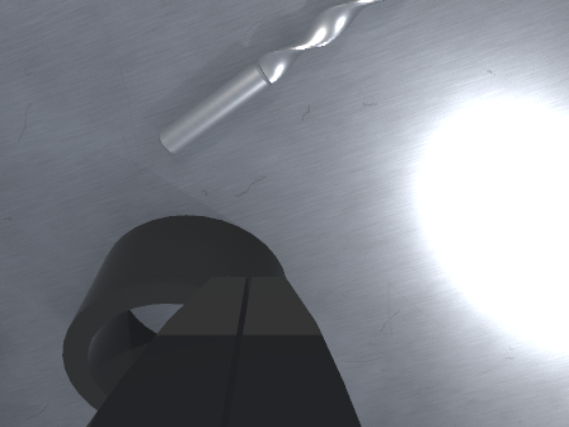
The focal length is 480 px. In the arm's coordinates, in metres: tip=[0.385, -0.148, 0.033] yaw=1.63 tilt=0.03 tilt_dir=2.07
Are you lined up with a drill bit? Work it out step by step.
Drill bit: pixel (282, 59)
Going straight down, the gripper lands at: (271, 90)
Error right in the picture: about 0.006 m
Error up in the picture: about 0.015 m
Picture right, in the arm's axes = (cos(yaw), sin(yaw)) = (cos(1.63), sin(1.63)) = (-0.059, 0.998)
Picture up, in the arm's axes = (-sin(yaw), cos(yaw)) = (-0.998, -0.059)
Move = error right * picture right + error up * picture up = 0.006 * (-0.059, 0.998) + 0.015 * (-0.998, -0.059) = (-0.015, 0.005) m
Goal = tip + move = (0.385, -0.148) + (-0.015, 0.005) = (0.370, -0.143) m
Length of the move = sqrt((-0.015)^2 + 0.005^2) = 0.016 m
Lined up (within 0.02 m)? 0.016 < 0.02, so yes
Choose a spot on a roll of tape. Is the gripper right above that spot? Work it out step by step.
Roll of tape: pixel (151, 277)
Going straight down, the gripper lands at: (271, 90)
Error right in the picture: about -0.047 m
Error up in the picture: about -0.062 m
Picture right, in the arm's axes = (cos(yaw), sin(yaw)) = (cos(1.63), sin(1.63)) = (-0.059, 0.998)
Picture up, in the arm's axes = (-sin(yaw), cos(yaw)) = (-0.998, -0.059)
Move = error right * picture right + error up * picture up = -0.047 * (-0.059, 0.998) + (-0.062) * (-0.998, -0.059) = (0.065, -0.043) m
Goal = tip + move = (0.385, -0.148) + (0.065, -0.043) = (0.450, -0.191) m
Length of the move = sqrt(0.065^2 + (-0.043)^2) = 0.078 m
Lined up (within 0.02 m)? 0.078 >= 0.02, so no
